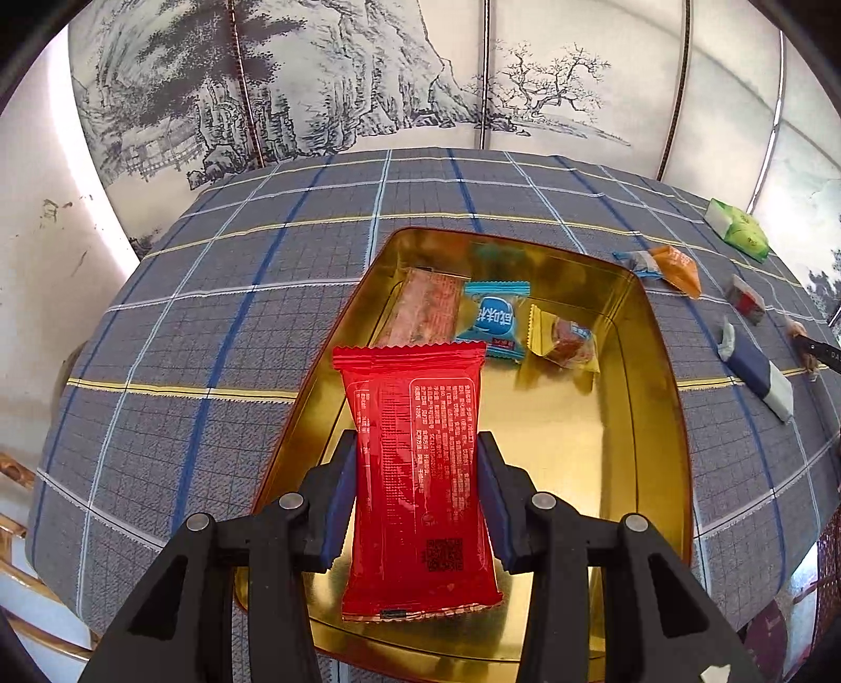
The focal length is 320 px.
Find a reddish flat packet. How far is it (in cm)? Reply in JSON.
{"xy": [428, 307], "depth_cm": 20.4}
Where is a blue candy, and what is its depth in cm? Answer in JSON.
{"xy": [494, 321], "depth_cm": 19.1}
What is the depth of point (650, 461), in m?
0.136
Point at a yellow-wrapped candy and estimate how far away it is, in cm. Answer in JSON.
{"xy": [564, 341], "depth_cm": 18.2}
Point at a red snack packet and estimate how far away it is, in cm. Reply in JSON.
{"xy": [420, 472], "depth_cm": 10.3}
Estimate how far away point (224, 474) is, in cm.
15.6
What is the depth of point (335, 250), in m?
0.286
